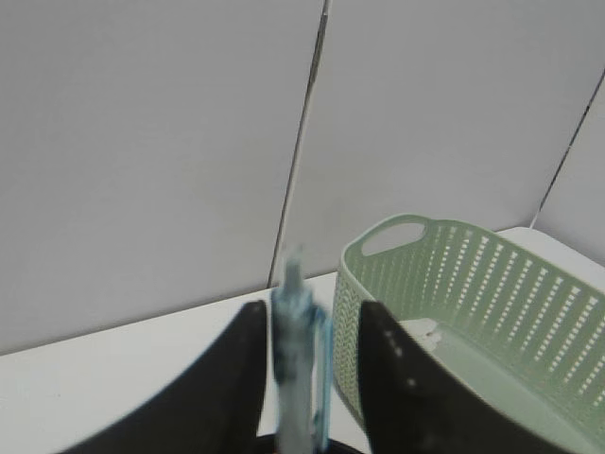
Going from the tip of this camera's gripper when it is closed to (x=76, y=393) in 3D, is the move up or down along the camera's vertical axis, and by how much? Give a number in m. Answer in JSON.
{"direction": "down", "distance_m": 0.074}

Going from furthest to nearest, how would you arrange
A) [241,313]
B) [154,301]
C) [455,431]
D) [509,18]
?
1. [509,18]
2. [154,301]
3. [241,313]
4. [455,431]

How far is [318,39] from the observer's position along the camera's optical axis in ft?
1.016

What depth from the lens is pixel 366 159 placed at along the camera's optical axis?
0.388 meters

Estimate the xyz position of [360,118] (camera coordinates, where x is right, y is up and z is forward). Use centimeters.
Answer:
(4.6, 7.1, 36.4)

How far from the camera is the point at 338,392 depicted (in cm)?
30.7

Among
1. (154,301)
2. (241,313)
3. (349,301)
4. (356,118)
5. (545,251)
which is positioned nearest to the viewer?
(241,313)

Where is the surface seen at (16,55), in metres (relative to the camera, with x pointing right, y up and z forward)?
(-0.134, 0.072, 0.220)

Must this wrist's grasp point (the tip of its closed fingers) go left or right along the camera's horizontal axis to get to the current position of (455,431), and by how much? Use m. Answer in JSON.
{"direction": "right", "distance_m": 0.019}

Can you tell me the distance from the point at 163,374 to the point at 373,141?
0.768 feet

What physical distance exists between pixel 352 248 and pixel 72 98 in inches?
7.01

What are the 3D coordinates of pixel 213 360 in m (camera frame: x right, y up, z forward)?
(-0.017, -0.028, 0.088)

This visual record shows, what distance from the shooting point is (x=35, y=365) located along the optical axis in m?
0.280

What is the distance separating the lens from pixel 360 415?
286mm

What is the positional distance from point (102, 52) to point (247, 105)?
9.2 cm

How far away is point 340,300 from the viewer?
0.278 metres

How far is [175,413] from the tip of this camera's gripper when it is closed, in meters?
0.054

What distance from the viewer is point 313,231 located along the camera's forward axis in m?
0.393

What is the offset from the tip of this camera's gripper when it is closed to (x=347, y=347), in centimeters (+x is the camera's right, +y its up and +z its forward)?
(2.5, -5.1, 16.0)

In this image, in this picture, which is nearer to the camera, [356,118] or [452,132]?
[356,118]

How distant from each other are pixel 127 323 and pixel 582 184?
0.529 meters

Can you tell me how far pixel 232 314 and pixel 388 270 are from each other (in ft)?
0.397

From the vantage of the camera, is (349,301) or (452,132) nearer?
(349,301)

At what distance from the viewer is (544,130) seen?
528mm

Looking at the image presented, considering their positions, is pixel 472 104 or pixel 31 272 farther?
pixel 472 104

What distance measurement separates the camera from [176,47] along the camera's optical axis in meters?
0.260

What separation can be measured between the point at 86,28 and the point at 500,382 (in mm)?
346
